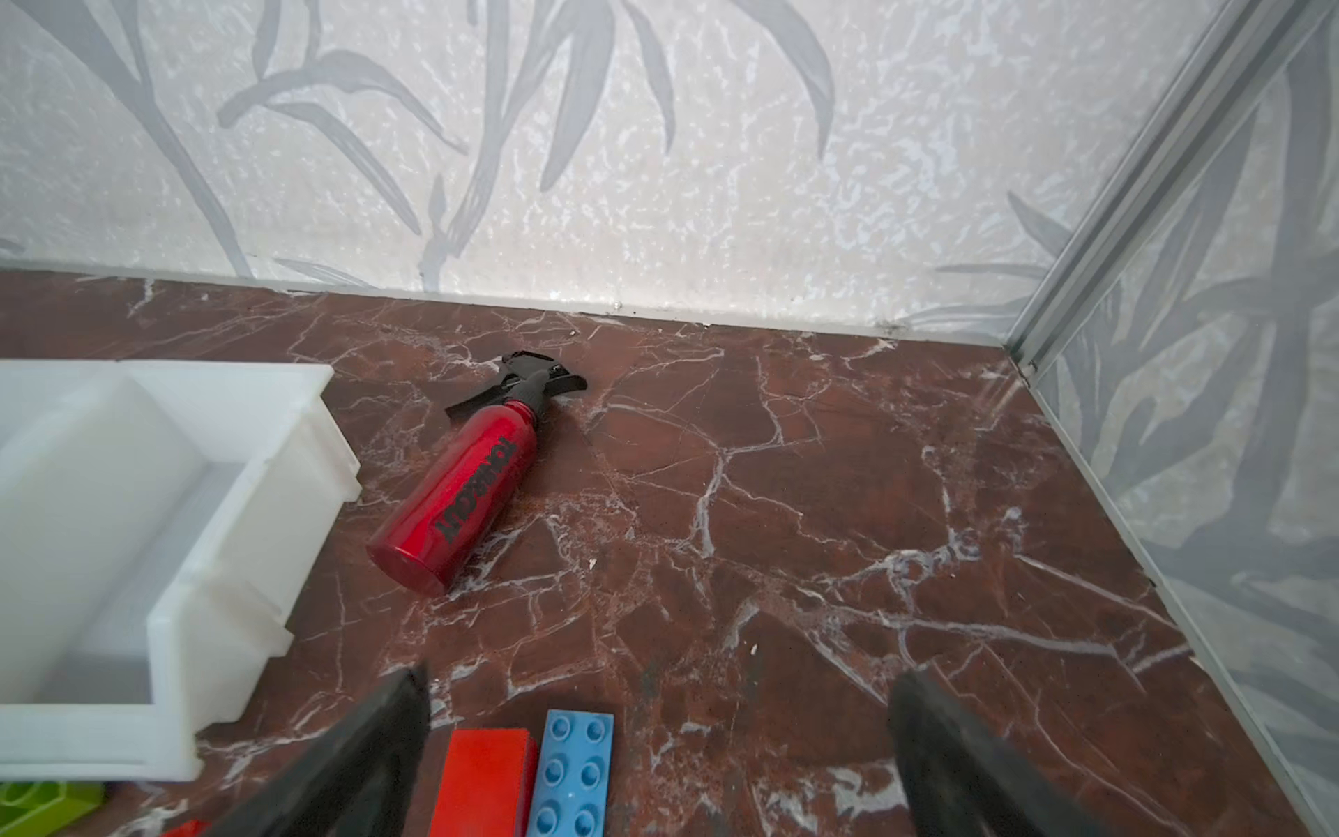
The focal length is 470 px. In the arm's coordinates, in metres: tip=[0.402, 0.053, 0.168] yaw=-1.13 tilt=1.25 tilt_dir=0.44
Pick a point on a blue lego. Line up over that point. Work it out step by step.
Blue lego: at (569, 797)
Going straight down, the gripper lands at: (644, 818)
Offset right in the picture ~ -0.033 m
Offset up in the picture ~ 0.006 m
Picture right, in the arm's axes = (cos(yaw), sin(yaw)) = (cos(-1.13), sin(-1.13)) = (0.427, -0.904)
Picture up, in the arm's axes = (-sin(yaw), cos(yaw)) = (0.904, 0.427)
Move = offset right * picture right + offset up * picture up = -0.033 * (0.427, -0.904) + 0.006 * (0.904, 0.427) = (-0.009, 0.032) m
New position = tip + move = (0.402, 0.053) + (-0.009, 0.032) = (0.393, 0.085) m
Distance to move = sqrt((-0.009)**2 + 0.032**2) = 0.033 m
Lined up before the move (within 0.02 m)? 0.033 >= 0.02, so no
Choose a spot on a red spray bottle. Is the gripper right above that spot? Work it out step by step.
Red spray bottle: at (425, 538)
Going straight down, the gripper lands at: (644, 818)
Offset right in the picture ~ -0.113 m
Offset up in the picture ~ 0.101 m
Picture right, in the arm's axes = (cos(yaw), sin(yaw)) = (cos(-1.13), sin(-1.13)) = (0.427, -0.904)
Picture up, in the arm's axes = (-sin(yaw), cos(yaw)) = (0.904, 0.427)
Move = offset right * picture right + offset up * picture up = -0.113 * (0.427, -0.904) + 0.101 * (0.904, 0.427) = (0.043, 0.145) m
New position = tip + move = (0.402, 0.053) + (0.043, 0.145) = (0.445, 0.198) m
Distance to move = sqrt(0.043**2 + 0.145**2) = 0.151 m
Lined up (within 0.02 m)? 0.151 >= 0.02, so no
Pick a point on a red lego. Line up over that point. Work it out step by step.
Red lego: at (485, 792)
Going straight down, the gripper lands at: (644, 818)
Offset right in the picture ~ -0.063 m
Offset up in the picture ~ 0.004 m
Picture right, in the arm's axes = (cos(yaw), sin(yaw)) = (cos(-1.13), sin(-1.13)) = (0.427, -0.904)
Picture up, in the arm's axes = (-sin(yaw), cos(yaw)) = (0.904, 0.427)
Move = offset right * picture right + offset up * picture up = -0.063 * (0.427, -0.904) + 0.004 * (0.904, 0.427) = (-0.023, 0.059) m
New position = tip + move = (0.402, 0.053) + (-0.023, 0.059) = (0.379, 0.112) m
Distance to move = sqrt((-0.023)**2 + 0.059**2) = 0.063 m
Lined up before the move (within 0.02 m)? 0.063 >= 0.02, so no
